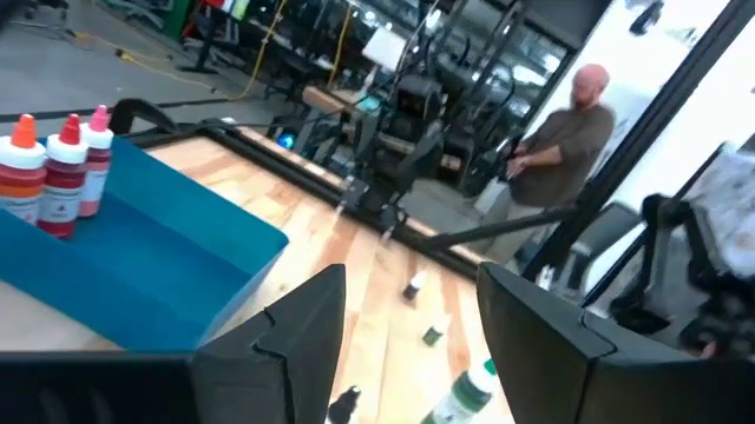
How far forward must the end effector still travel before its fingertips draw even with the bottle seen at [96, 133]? 27.4 cm.
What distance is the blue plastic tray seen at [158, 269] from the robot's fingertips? 37.6 cm.
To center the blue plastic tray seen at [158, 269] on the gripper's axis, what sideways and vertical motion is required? Left by 24.2 cm and down by 13.2 cm.
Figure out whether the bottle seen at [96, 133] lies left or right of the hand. Left.
